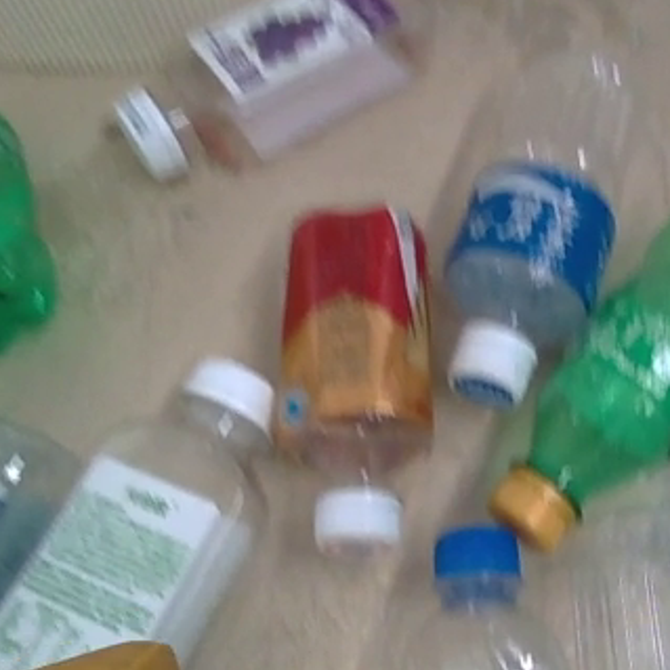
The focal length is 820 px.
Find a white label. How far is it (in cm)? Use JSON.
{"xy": [282, 38], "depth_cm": 39.4}
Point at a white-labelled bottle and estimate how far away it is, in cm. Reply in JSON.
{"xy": [137, 559], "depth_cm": 27.8}
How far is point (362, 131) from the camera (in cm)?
42.0
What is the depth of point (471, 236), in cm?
31.8
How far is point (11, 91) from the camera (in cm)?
44.2
